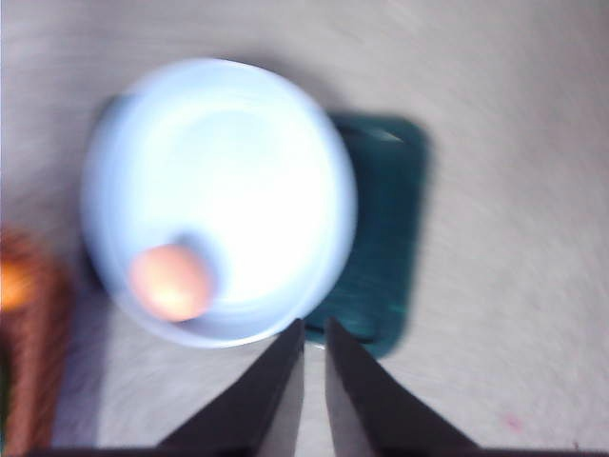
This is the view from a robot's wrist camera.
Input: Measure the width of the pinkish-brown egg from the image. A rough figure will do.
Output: Close to 58 millimetres.
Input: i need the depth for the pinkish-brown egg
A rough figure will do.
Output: Looks like 301 millimetres.
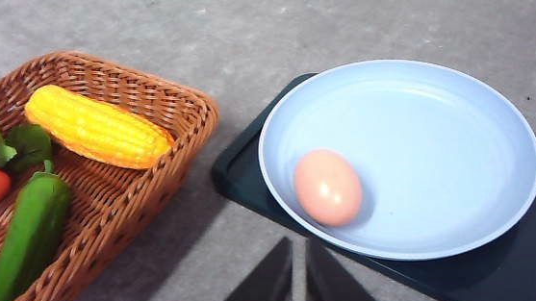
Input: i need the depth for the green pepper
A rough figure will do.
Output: Looks like 268 millimetres.
